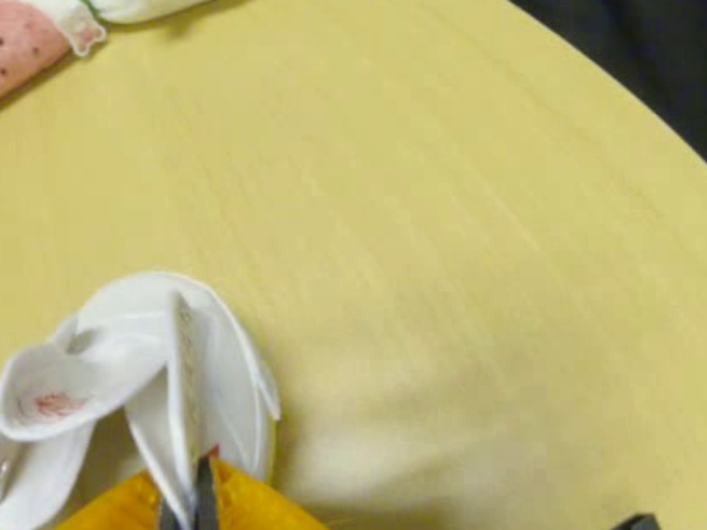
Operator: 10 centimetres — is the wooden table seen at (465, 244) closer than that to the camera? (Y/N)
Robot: N
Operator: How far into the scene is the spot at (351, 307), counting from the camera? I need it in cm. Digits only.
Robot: 29.7
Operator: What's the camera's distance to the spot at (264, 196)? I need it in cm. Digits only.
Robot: 34.3
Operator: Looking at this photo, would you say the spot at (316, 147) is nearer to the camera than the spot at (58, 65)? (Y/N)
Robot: Y
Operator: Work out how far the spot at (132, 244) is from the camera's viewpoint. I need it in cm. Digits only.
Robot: 33.3
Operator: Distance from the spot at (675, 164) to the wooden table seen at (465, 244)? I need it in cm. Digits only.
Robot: 17.4
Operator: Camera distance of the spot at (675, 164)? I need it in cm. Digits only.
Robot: 32.4
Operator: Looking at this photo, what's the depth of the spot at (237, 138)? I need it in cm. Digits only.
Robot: 37.4
